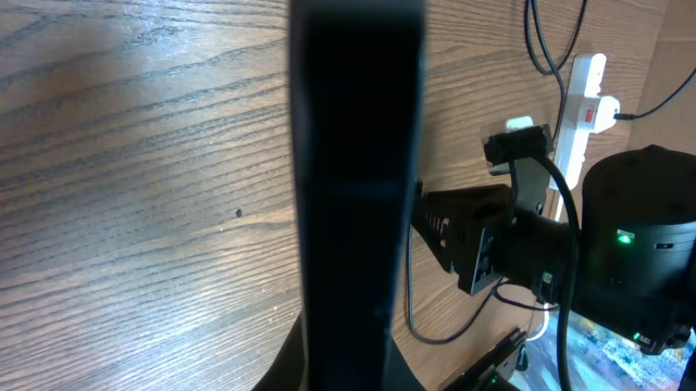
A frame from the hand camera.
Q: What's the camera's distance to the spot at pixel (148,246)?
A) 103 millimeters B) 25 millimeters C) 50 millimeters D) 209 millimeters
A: D
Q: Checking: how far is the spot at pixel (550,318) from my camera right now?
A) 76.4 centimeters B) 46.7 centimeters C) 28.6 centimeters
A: A
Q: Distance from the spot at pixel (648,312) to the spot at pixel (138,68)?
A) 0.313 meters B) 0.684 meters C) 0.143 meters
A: A
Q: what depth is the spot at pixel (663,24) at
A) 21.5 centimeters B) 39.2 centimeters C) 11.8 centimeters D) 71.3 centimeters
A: D
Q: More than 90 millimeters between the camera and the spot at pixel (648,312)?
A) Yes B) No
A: A
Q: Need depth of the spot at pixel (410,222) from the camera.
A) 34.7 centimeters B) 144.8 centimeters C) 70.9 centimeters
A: A
